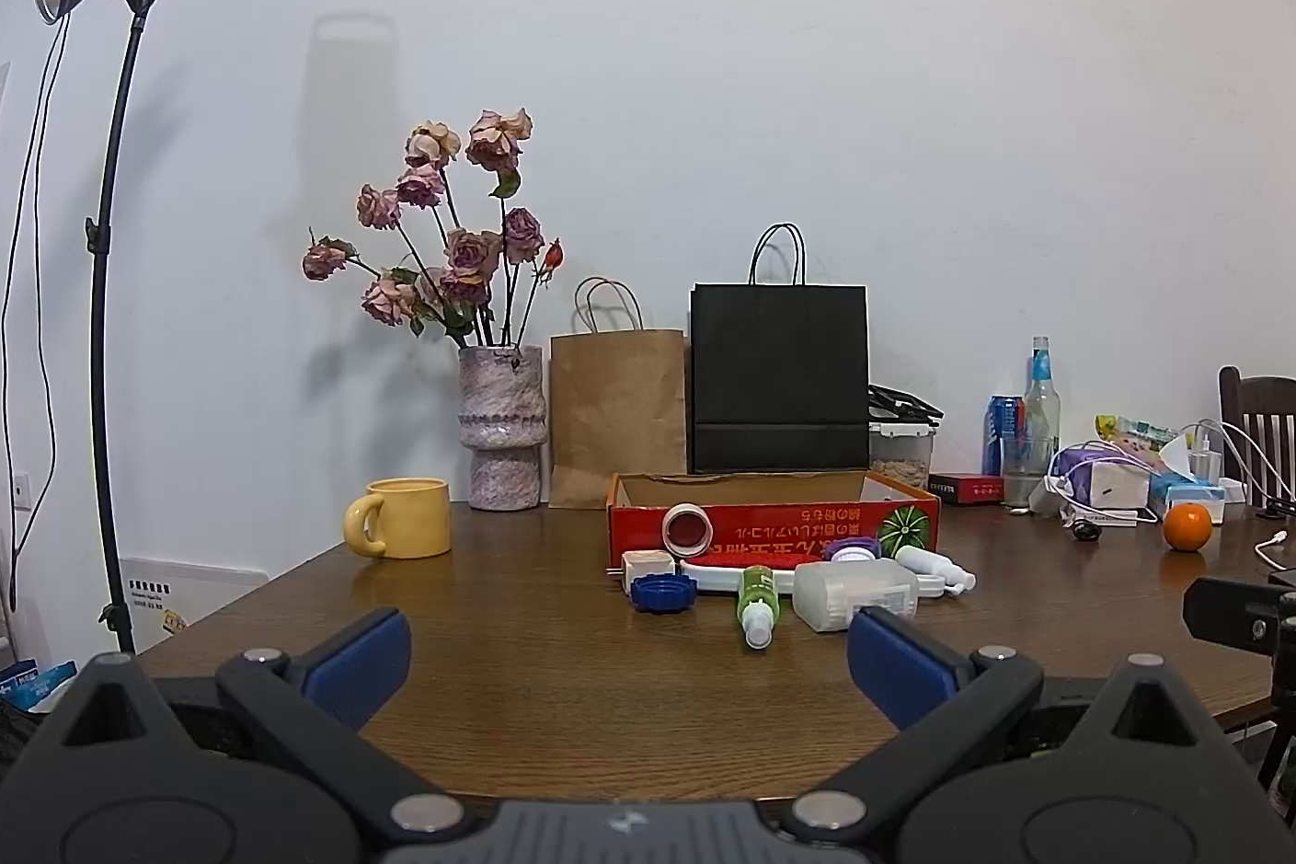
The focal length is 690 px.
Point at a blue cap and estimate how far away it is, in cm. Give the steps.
Location: (661, 593)
Edge pixels: (630, 593), (696, 593)
Span in pixels = 696 - 630 = 66 px
Real span ≈ 5.5 cm
Depth = focal length · real span / span in pixels = 690 · 5.5 / 66 = 57.5 cm
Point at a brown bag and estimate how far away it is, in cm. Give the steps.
Location: (617, 403)
Edge pixels: (550, 393), (684, 393)
Span in pixels = 684 - 550 = 134 px
Real span ≈ 20.9 cm
Depth = focal length · real span / span in pixels = 690 · 20.9 / 134 = 107.6 cm
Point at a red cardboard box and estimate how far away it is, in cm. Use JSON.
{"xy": [774, 527], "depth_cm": 63.8}
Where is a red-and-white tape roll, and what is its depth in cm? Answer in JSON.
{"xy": [686, 530], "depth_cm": 63.0}
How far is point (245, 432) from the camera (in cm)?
113.7
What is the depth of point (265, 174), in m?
1.092
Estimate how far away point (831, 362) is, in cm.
95.4
